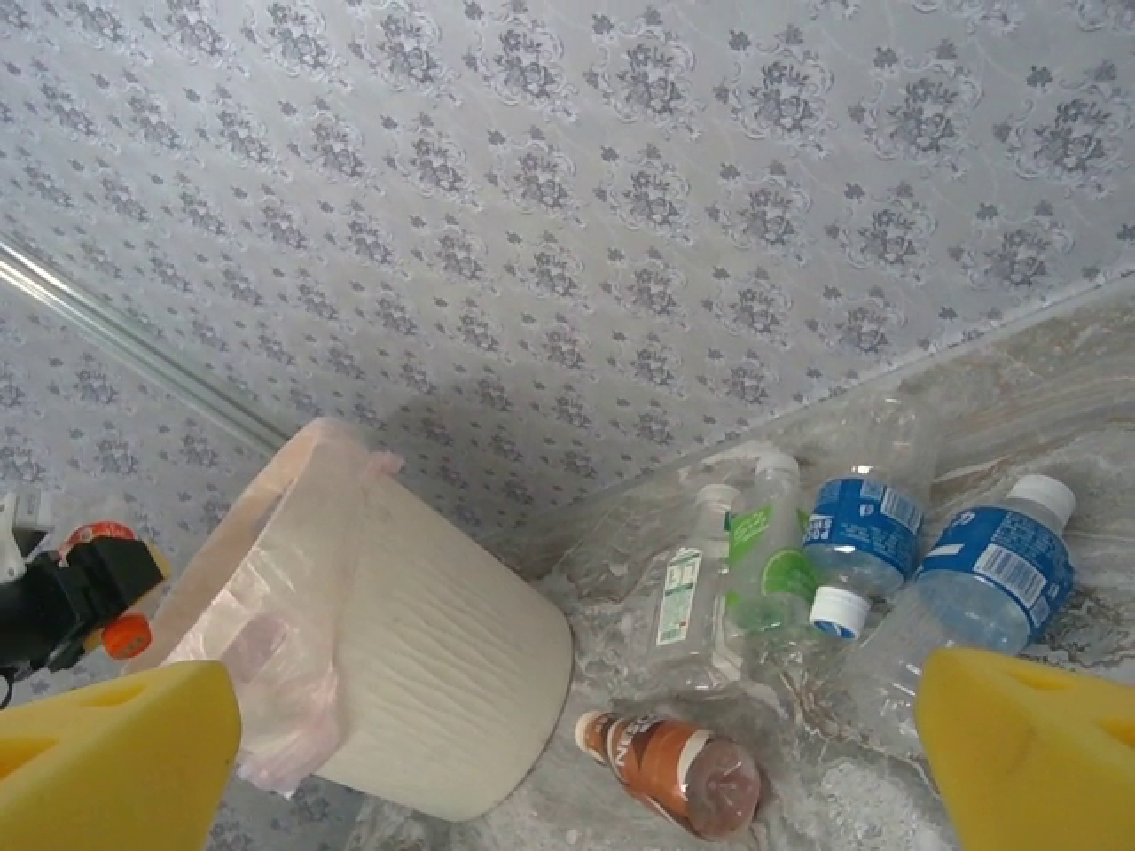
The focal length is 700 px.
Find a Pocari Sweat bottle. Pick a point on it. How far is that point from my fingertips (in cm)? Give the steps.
Where the fingertips would meet: at (577, 688), depth ≈ 9.3 cm
Pocari Sweat bottle: at (986, 589), depth ≈ 32.7 cm
Forward = object depth − fingertip depth = 32.7 − 9.3 = 23.4 cm
Right of the fingertips ≈ 19.8 cm
Down from the fingertips ≈ 4.2 cm
Straight-line distance = √(forward² + right² + down²) = √(23.4² + 19.8² + 4.2²) = 30.9 cm
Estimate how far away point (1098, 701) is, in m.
0.073
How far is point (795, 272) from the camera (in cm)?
53.4
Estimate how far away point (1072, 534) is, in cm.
37.3
